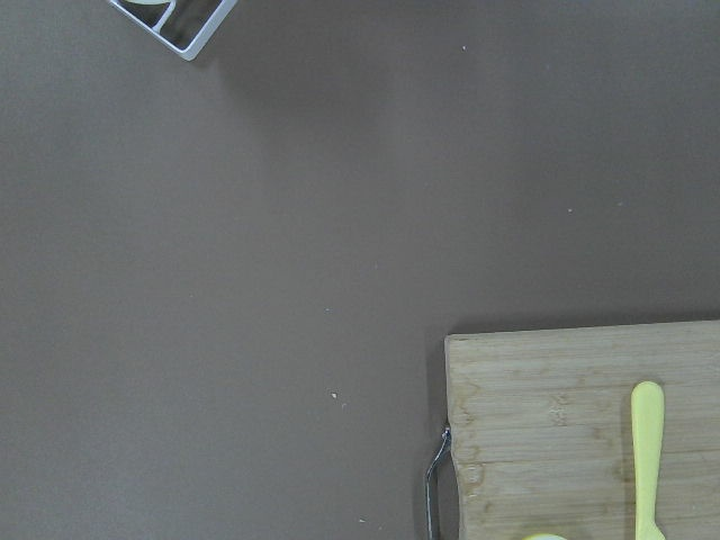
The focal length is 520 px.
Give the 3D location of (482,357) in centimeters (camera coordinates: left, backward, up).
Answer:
(-8.2, -35.4, -5.7)

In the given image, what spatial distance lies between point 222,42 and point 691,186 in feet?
1.136

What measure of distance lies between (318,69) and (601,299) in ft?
0.842

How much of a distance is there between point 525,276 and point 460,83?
14.3 centimetres

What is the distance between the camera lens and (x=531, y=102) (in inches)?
14.51

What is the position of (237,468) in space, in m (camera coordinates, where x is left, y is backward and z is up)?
(0.086, -0.367, -0.137)

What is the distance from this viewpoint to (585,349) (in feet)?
1.163

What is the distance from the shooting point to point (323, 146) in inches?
14.44

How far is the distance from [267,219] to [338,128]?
8.1cm

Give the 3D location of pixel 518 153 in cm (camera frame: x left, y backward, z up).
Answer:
(-11.1, -36.9, 8.4)

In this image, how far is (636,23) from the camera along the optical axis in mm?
369

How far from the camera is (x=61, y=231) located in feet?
1.196

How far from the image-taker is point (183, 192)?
1.199ft

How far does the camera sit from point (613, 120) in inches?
14.54

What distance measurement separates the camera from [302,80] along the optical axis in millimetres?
366

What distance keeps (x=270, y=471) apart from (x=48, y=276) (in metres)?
0.207

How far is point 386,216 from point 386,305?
6.3 centimetres

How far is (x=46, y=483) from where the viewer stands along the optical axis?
0.365 meters
